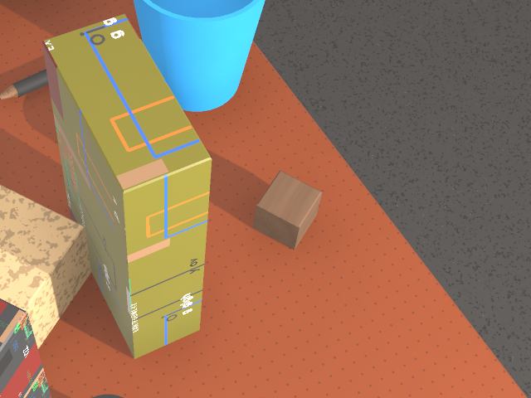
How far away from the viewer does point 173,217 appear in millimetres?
456

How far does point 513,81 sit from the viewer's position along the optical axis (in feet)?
5.193

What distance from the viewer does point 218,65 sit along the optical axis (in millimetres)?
621

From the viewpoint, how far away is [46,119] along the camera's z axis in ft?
2.147

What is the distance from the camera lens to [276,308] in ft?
1.960

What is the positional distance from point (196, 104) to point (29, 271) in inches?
7.13

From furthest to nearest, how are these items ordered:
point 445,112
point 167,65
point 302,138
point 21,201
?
point 445,112, point 302,138, point 167,65, point 21,201

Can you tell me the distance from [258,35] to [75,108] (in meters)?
1.170

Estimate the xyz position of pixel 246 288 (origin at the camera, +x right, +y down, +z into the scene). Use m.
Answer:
(-0.011, 0.054, 0.603)

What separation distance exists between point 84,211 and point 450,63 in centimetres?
115.1

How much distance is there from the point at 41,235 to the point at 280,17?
3.677ft

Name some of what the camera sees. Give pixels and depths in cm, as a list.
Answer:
- cube (286, 210): 59.9 cm

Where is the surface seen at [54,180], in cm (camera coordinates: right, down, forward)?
(-13.4, -1.2, 63.1)

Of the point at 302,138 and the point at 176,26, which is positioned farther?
the point at 302,138

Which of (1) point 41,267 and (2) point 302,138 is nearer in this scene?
(1) point 41,267

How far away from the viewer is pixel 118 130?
0.433 m

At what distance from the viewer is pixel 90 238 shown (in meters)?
0.549

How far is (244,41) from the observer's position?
61.4 centimetres
